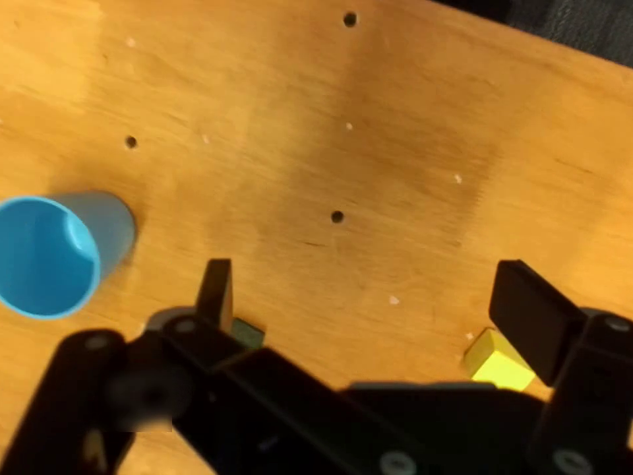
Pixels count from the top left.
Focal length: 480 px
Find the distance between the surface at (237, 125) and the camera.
Looks like 0.340 m.
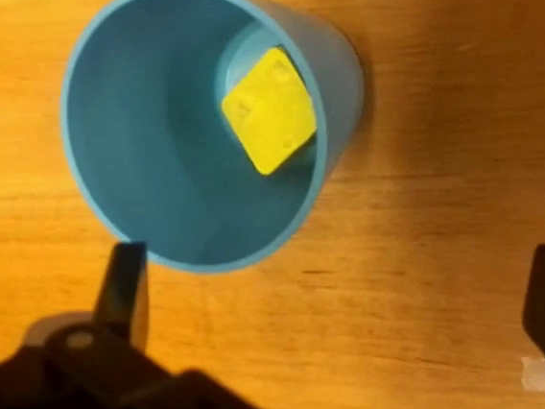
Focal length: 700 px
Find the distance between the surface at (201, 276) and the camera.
Looks like 0.294 m.
